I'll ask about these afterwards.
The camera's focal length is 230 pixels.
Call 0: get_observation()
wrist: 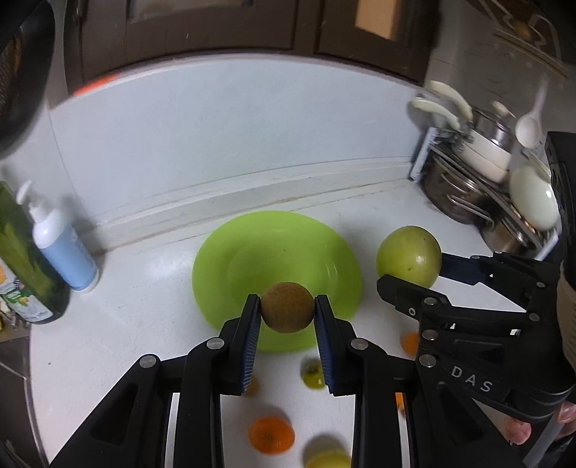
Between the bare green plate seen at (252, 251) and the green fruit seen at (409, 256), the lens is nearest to the green fruit.
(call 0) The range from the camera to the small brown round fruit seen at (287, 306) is 104 mm.
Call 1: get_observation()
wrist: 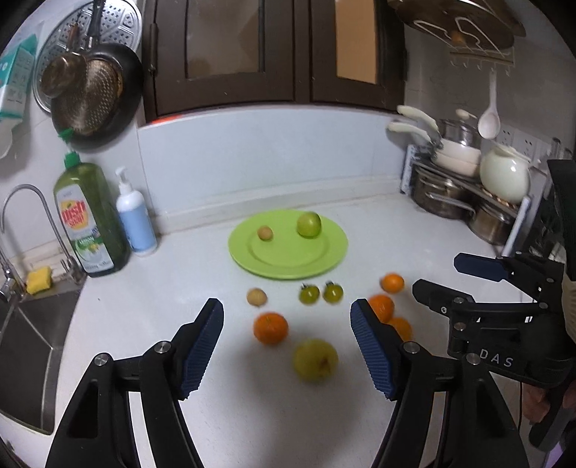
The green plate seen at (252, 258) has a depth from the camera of 387 mm.
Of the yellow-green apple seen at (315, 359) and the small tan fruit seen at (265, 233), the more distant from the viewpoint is the small tan fruit.
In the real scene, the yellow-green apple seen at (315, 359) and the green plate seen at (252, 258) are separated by 222 mm, point to point.
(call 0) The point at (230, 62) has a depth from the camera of 226 mm.
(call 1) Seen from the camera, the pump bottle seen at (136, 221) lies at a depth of 366 mm.
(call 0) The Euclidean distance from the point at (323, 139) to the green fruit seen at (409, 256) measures 307 mm.
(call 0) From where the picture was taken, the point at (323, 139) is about 381 mm away.
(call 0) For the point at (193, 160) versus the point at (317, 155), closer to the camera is the point at (193, 160).
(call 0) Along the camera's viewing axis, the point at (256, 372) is 213 mm out.
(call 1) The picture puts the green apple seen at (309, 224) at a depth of 433 mm.
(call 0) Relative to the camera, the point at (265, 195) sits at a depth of 393 mm.
